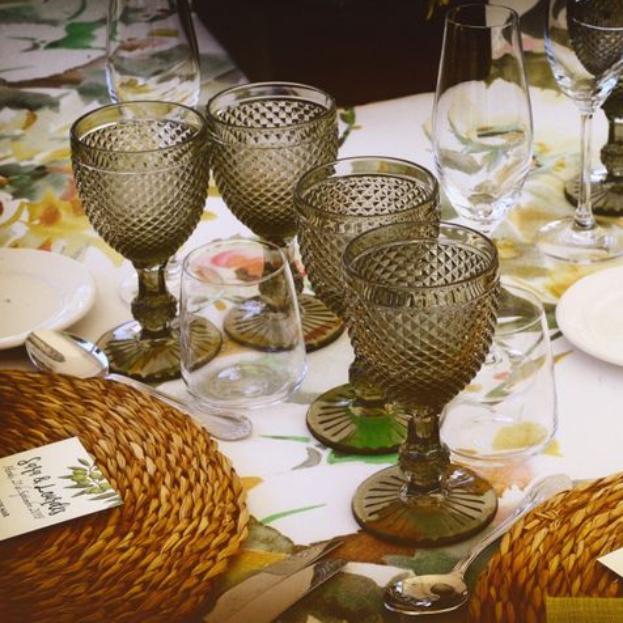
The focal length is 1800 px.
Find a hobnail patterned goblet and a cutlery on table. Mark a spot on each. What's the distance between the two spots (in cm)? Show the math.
Hobnail patterned goblet: pixel (422, 369), depth ~ 95.8 cm
Cutlery on table: pixel (97, 365), depth ~ 112.4 cm
Gap across the image ~ 20.2 cm
Depth gap = 112.4 - 95.8 = 16.6 cm
Total distance = sqrt(gap across the image**2 + depth gap**2) = sqrt(20.2**2 + 16.6**2) = 26.1 cm
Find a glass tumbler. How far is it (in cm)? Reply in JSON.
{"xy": [508, 389], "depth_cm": 107.4}
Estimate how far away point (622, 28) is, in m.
1.24
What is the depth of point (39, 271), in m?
1.25
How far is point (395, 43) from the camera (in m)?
1.59
